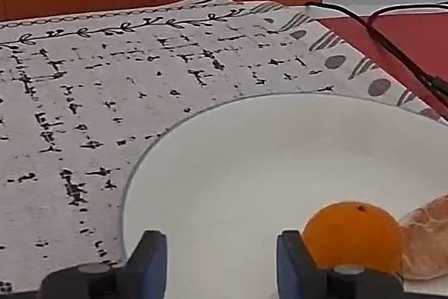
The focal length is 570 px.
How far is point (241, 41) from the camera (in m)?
0.436
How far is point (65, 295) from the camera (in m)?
0.088
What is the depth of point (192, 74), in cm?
38.7
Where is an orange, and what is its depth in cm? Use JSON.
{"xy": [347, 232], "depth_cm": 22.5}
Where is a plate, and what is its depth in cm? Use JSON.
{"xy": [241, 173], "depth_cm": 27.6}
